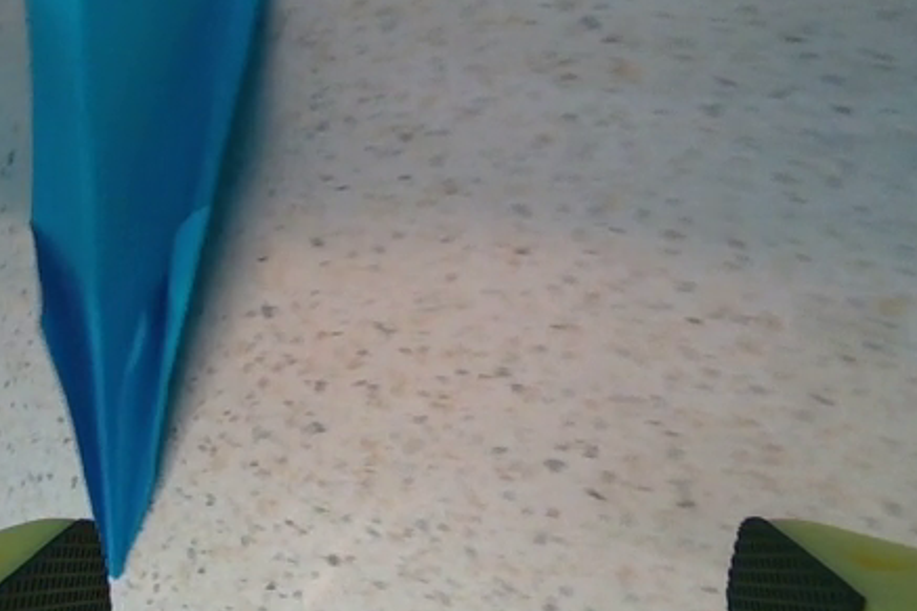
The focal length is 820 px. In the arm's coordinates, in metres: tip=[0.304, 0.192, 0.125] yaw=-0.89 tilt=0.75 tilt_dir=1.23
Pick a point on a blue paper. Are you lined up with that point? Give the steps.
Blue paper: pixel (143, 38)
Where the gripper would land if it went straight down: (633, 470)
Error right in the image: about -0.116 m
Error up in the image: about 0.116 m
Image right, in the arm's axes = (cos(yaw), sin(yaw)) = (cos(-0.89), sin(-0.89)) = (0.629, -0.777)
Image up, in the arm's axes = (-sin(yaw), cos(yaw)) = (0.777, 0.629)
Move = error right * image right + error up * image up = -0.116 * (0.629, -0.777) + 0.116 * (0.777, 0.629) = (0.017, 0.163) m
Target = tip + move = (0.304, 0.192) + (0.017, 0.163) = (0.321, 0.355) m
Distance to move = sqrt(0.017^2 + 0.163^2) = 0.164 m
Lined up (within 0.02 m)? 0.164 >= 0.02, so no
